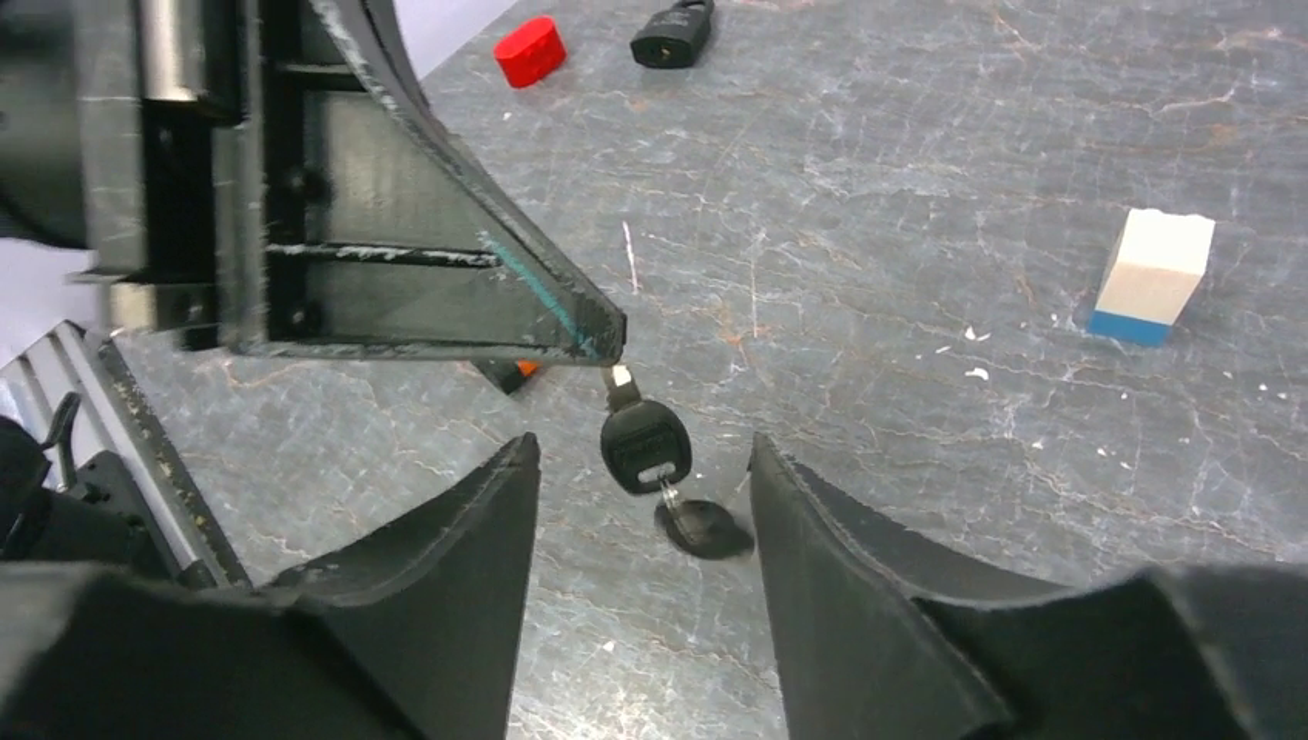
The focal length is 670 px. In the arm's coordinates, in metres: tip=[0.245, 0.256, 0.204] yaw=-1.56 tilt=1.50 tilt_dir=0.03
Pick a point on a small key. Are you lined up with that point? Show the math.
Small key: pixel (642, 435)
Where the gripper would land if lowered vertically: (668, 487)
Error right in the picture: about -0.004 m
Error up in the picture: about 0.010 m
Picture right, in the arm's axes = (cos(yaw), sin(yaw)) = (cos(-1.56), sin(-1.56)) = (0.011, -1.000)
Picture up, in the arm's axes = (-sin(yaw), cos(yaw)) = (1.000, 0.011)
Move = error right * picture right + error up * picture up = -0.004 * (0.011, -1.000) + 0.010 * (1.000, 0.011) = (0.010, 0.004) m
Target = tip + move = (0.245, 0.256) + (0.010, 0.004) = (0.255, 0.260) m
Length of the move = sqrt(0.010^2 + 0.004^2) = 0.011 m
Lined up (within 0.02 m)? 0.011 < 0.02, so yes
